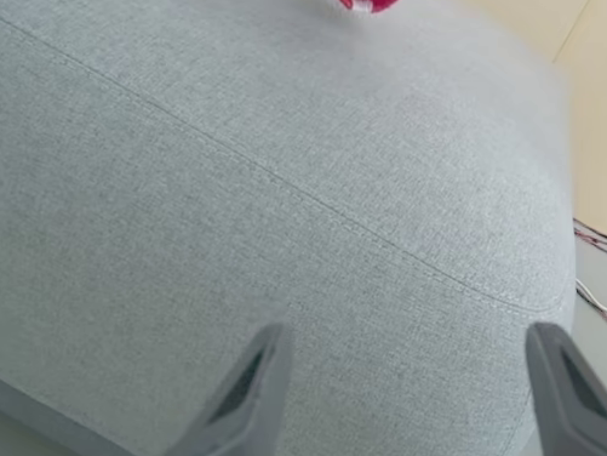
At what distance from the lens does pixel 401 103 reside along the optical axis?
1.357 ft

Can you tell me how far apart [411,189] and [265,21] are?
0.167m

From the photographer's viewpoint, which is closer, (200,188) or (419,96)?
(200,188)

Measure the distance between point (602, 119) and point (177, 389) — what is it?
4.211ft

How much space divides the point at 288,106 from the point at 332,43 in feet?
0.361

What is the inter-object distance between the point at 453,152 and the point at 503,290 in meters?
0.111

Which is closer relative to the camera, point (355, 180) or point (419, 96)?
point (355, 180)

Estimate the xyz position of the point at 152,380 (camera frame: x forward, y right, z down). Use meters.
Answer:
(0.361, -0.088, 0.090)

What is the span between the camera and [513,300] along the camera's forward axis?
32.8cm

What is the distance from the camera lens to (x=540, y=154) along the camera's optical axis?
0.496 meters

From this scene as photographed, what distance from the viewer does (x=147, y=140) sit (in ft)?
1.108

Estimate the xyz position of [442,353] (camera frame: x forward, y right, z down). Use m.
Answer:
(0.314, 0.076, 0.069)

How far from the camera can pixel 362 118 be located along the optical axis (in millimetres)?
379

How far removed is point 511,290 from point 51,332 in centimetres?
27.4

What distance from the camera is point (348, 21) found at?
503mm

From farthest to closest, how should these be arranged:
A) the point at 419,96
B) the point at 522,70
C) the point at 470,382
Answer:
1. the point at 522,70
2. the point at 419,96
3. the point at 470,382

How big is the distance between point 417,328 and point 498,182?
5.47 inches

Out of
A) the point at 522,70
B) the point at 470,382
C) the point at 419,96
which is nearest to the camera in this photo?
the point at 470,382

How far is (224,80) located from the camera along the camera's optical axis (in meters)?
0.363

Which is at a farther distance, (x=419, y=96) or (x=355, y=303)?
(x=419, y=96)

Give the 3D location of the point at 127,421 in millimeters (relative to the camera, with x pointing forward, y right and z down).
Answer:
(383, -109, 122)

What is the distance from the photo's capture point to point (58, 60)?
1.142ft

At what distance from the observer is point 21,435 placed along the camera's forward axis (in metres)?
0.477
